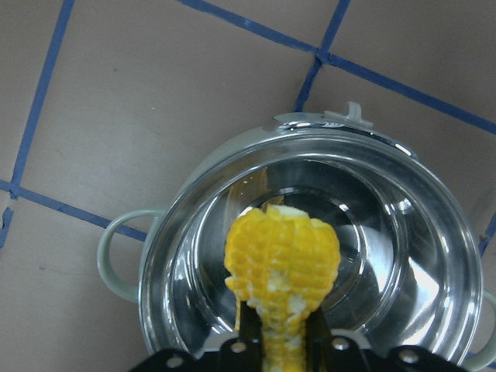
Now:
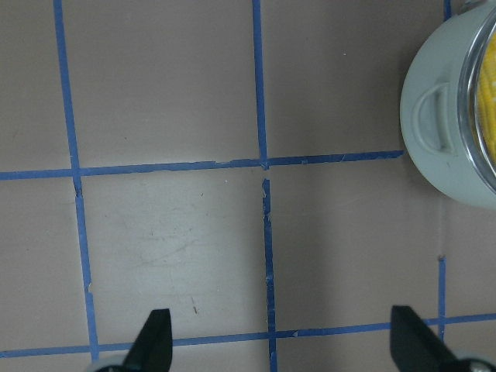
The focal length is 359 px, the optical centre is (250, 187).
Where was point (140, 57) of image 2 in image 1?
out of view
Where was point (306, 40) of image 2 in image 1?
[111, 72]
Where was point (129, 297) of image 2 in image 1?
out of view
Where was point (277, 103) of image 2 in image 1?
[51, 129]
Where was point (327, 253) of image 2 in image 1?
[54, 318]
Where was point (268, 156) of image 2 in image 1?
[21, 185]
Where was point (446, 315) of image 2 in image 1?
out of view
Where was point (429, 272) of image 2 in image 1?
out of view
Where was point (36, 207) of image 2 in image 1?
out of view
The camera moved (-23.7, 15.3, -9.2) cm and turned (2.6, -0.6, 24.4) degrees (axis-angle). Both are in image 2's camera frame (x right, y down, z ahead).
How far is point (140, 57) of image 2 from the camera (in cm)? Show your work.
Same point in image 1: out of view, so can't triangulate
Depth by eye ≈ 44.7 cm
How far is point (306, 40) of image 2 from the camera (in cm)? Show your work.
Same point in image 1: (111, 72)
Lens distortion: small
Without the rotation = (111, 72) rotated by (-2.6, 0.6, -24.4) degrees = (85, 155)
Shift in x = 85 − 306 = -221 px
Pixels from centre = 85 − 250 = -165 px
Depth = (focal length × move right − pixels from centre × move ahead) ÷ shift = (359 × (-23.7) − (-165) × (-9.2)) ÷ (-221) = (-8508.3 − 1518) ÷ (-221) = -10026.3 ÷ (-221) = 45.4 cm
